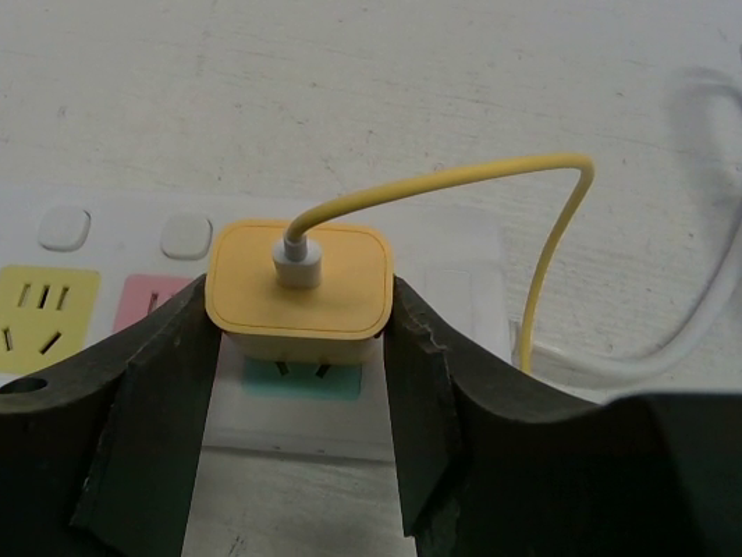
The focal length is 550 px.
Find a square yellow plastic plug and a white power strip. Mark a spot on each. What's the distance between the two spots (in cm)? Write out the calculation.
Square yellow plastic plug: at (329, 323), depth ~ 11.9 cm
White power strip: at (446, 247), depth ~ 18.9 cm
Gap in the image plane ~ 4.4 cm
Depth gap = 18.9 - 11.9 = 7.0 cm
Distance = sqrt(gap in the image plane**2 + depth gap**2) = sqrt(4.4**2 + 7.0**2) = 8.3 cm
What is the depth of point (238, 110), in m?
0.220
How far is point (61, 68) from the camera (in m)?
0.230
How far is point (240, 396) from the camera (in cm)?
16.2
